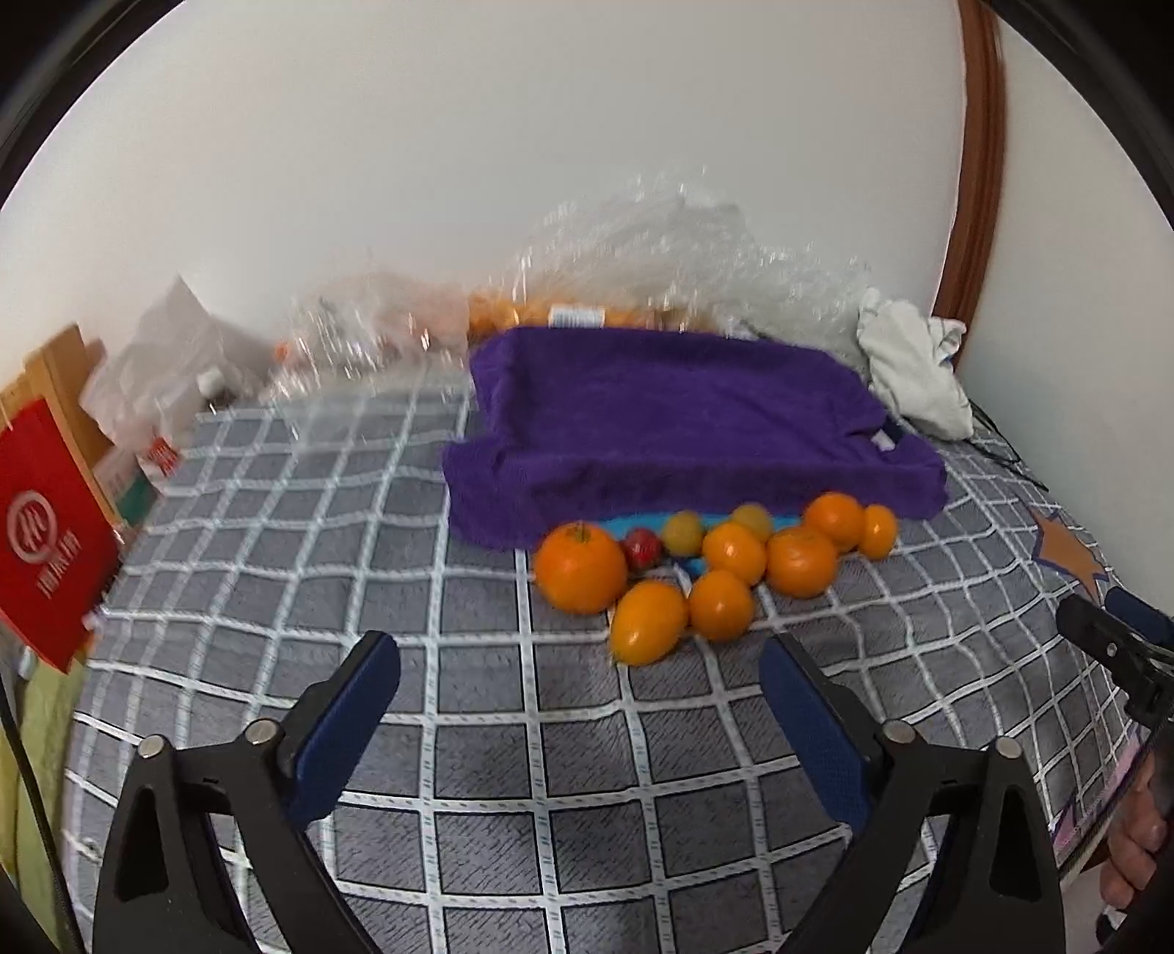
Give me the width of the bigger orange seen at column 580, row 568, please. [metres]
Approximately 0.042 m.
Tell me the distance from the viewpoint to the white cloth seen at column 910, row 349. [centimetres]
Approximately 37.3 cm.
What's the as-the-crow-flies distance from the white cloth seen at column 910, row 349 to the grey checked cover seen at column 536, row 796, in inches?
Approximately 20.7 in.
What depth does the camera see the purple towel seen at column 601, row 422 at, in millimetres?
Approximately 326 mm.
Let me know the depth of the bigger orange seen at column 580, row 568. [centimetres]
Approximately 19.7 cm.
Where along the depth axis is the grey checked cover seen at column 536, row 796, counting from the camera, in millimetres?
Approximately 144 mm.
